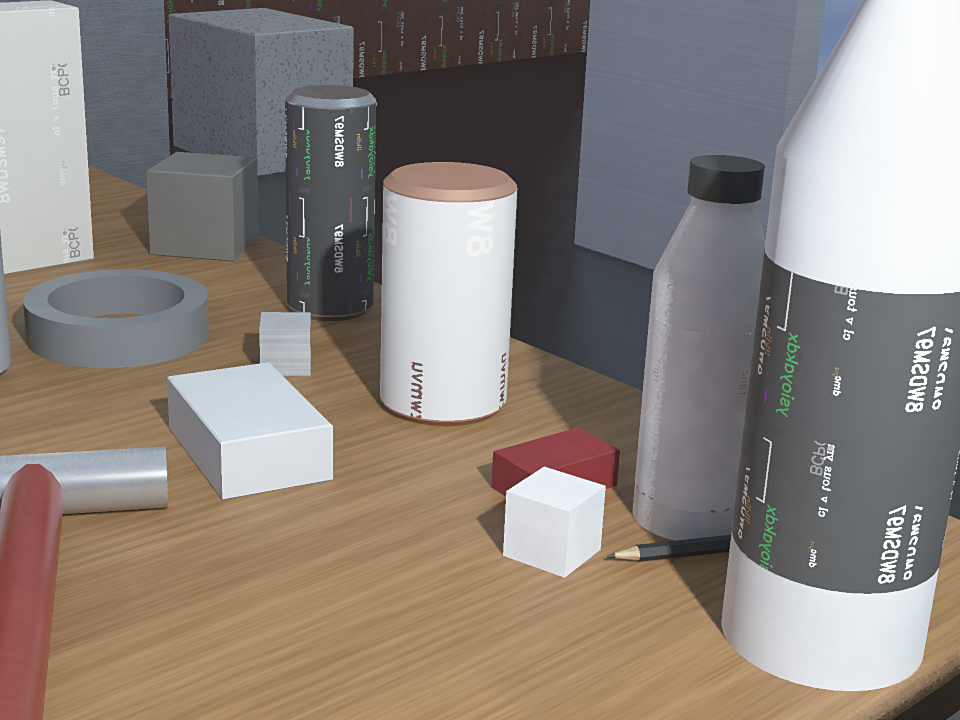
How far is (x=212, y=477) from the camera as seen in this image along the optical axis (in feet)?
2.088

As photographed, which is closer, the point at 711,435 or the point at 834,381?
the point at 834,381

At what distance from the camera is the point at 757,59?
2806 millimetres

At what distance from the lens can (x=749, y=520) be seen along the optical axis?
511 mm

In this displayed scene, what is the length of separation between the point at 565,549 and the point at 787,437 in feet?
0.398

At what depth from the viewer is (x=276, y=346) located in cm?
76.2

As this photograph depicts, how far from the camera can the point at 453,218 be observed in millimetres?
670

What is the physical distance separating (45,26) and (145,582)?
45.8 cm

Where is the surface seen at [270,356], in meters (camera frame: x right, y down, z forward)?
(-0.113, -0.002, 0.763)

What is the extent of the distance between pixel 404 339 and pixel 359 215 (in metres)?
0.157

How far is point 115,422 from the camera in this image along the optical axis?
0.701 metres

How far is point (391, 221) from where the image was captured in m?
0.686

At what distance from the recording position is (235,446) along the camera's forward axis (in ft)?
2.036

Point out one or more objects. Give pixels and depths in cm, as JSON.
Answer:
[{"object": "box", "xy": [249, 430], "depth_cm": 63.0}, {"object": "can", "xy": [330, 200], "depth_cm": 82.2}]

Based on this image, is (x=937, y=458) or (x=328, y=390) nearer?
(x=937, y=458)

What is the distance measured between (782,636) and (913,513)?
6.6 centimetres

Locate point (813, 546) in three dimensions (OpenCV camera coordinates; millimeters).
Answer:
(116, 65, 491)

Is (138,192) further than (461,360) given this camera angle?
Yes
